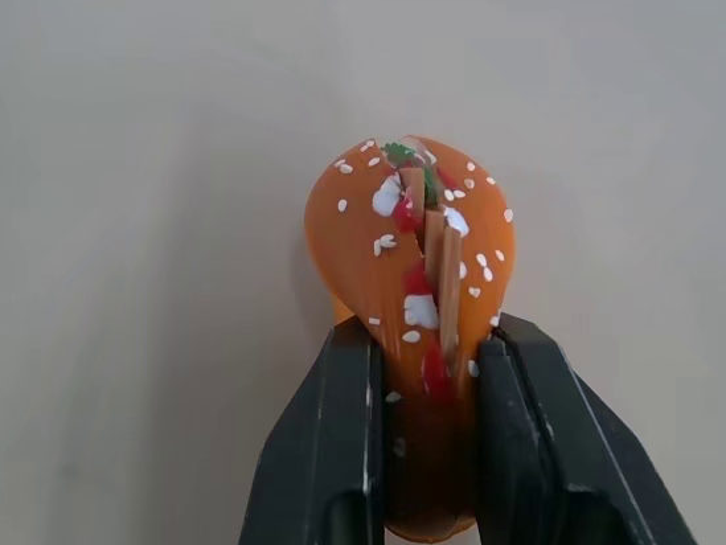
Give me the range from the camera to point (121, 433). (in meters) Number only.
0.115
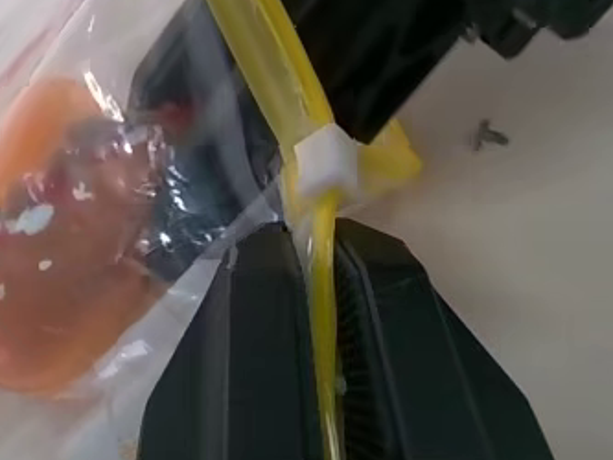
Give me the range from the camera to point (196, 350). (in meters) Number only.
0.071
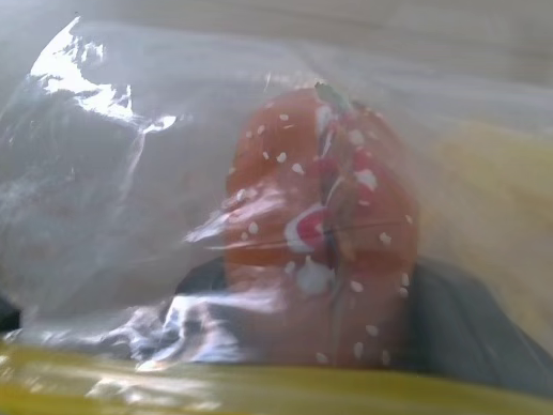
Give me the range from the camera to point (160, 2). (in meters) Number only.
0.294
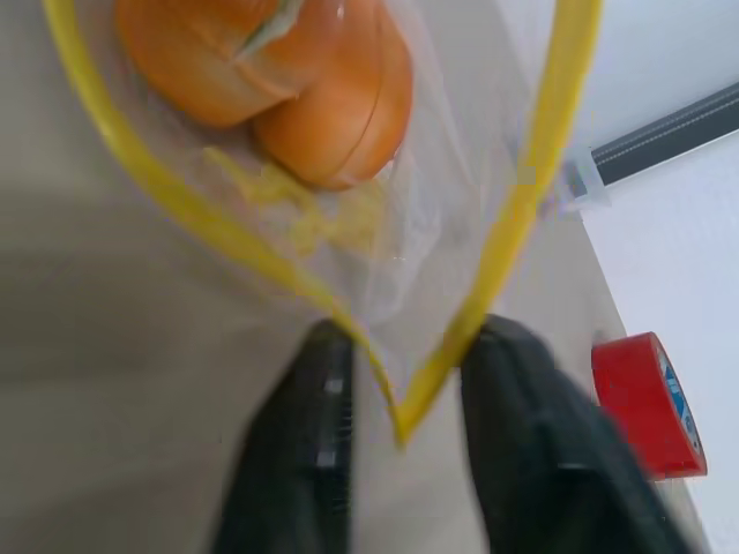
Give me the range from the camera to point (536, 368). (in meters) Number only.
0.072
